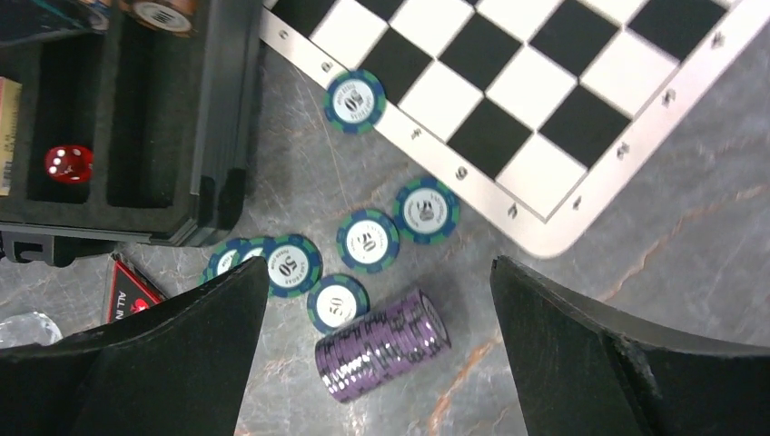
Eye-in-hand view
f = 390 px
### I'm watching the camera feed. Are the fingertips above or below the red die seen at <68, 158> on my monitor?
below

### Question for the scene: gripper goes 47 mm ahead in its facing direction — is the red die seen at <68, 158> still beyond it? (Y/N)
Y

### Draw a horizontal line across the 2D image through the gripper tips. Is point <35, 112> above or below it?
above

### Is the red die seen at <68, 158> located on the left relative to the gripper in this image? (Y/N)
Y

